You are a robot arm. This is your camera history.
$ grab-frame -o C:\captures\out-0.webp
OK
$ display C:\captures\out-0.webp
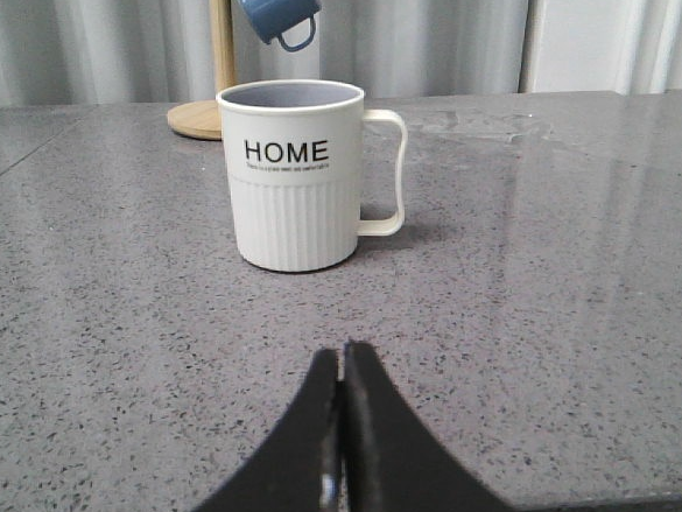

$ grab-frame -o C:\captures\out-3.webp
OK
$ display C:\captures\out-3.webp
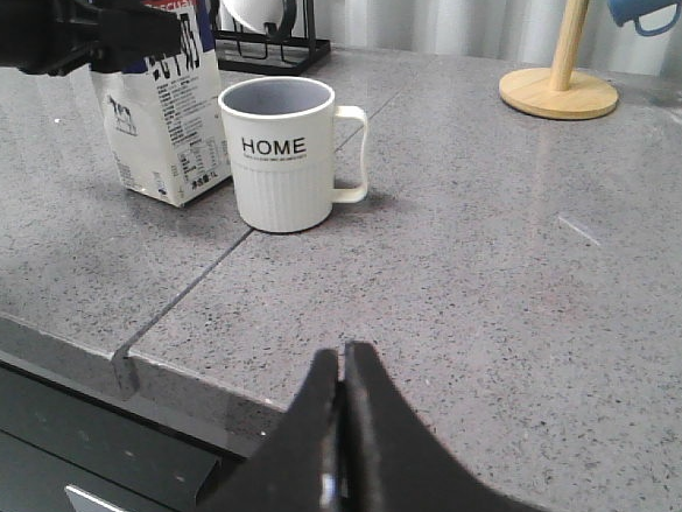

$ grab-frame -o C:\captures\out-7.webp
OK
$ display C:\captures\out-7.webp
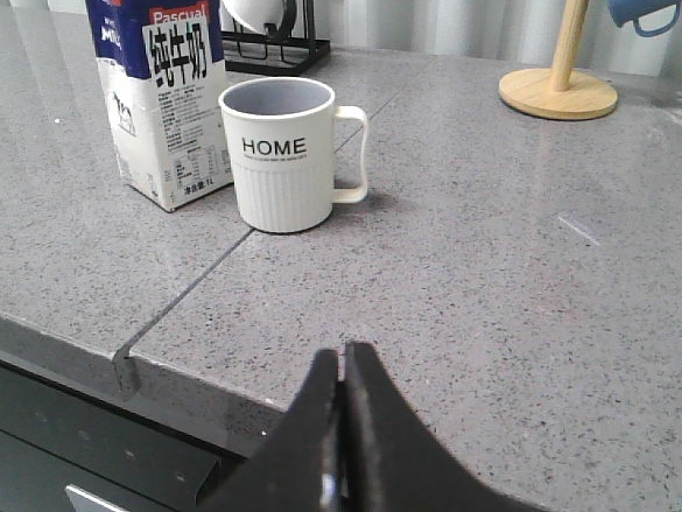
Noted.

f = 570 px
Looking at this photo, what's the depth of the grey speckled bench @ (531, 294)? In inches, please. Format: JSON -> {"answer_in": 14.8}
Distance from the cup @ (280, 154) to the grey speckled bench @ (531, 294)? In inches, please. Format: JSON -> {"answer_in": 7.6}
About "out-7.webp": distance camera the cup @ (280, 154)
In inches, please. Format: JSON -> {"answer_in": 15.6}
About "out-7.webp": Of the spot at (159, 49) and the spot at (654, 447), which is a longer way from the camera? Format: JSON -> {"answer": "spot at (159, 49)"}
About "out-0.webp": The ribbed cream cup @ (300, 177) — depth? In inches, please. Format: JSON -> {"answer_in": 12.0}
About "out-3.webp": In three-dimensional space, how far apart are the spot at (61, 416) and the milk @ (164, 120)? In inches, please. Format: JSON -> {"answer_in": 9.4}
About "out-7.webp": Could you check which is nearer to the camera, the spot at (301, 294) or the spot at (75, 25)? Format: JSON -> {"answer": "spot at (301, 294)"}
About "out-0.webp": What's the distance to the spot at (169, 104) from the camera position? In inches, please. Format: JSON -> {"answer_in": 28.7}
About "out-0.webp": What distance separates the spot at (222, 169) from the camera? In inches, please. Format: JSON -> {"answer_in": 19.8}
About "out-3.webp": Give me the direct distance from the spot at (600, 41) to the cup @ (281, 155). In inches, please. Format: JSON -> {"answer_in": 21.4}
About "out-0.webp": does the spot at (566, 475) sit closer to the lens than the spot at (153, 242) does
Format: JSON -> {"answer": true}
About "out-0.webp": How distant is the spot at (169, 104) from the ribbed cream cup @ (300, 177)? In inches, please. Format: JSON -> {"answer_in": 19.3}
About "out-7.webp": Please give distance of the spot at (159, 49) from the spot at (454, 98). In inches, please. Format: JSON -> {"answer_in": 14.7}
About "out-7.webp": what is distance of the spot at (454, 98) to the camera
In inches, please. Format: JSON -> {"answer_in": 26.0}
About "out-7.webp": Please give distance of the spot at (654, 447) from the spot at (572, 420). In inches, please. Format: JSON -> {"answer_in": 1.5}
